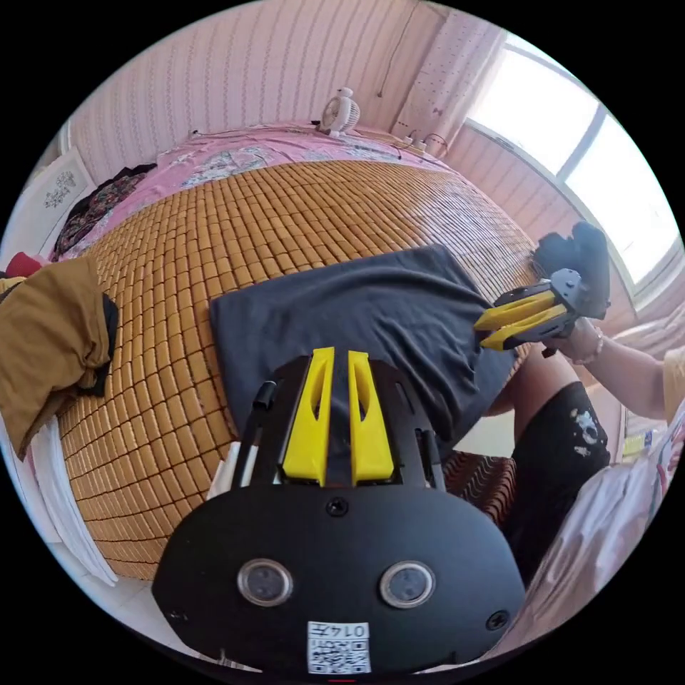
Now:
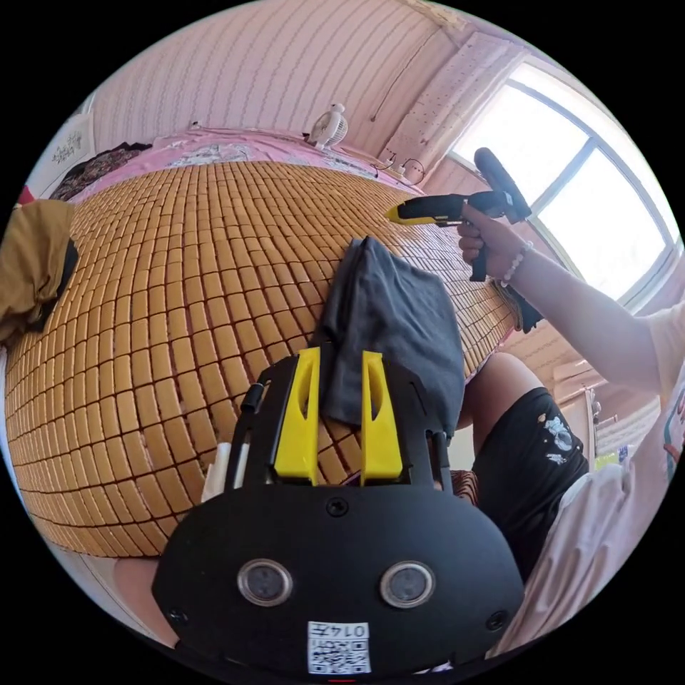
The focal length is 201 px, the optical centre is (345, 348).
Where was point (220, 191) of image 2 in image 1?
[253, 210]
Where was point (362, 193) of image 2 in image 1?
[394, 183]
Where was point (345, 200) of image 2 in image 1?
[381, 197]
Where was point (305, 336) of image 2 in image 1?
hidden
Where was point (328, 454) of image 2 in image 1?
hidden
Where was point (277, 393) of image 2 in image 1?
on the gripper
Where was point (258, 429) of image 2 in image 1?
on the gripper
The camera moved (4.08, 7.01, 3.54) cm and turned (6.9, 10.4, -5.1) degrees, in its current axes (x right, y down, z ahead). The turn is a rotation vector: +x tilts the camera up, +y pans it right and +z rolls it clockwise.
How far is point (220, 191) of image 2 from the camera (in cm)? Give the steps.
Same point in image 1: (253, 210)
Lens distortion: too large to triangulate
Depth by eye ≈ 30.9 cm
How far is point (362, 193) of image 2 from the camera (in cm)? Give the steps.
Same point in image 1: (394, 183)
Lens distortion: too large to triangulate
Depth by eye ≈ 57.1 cm
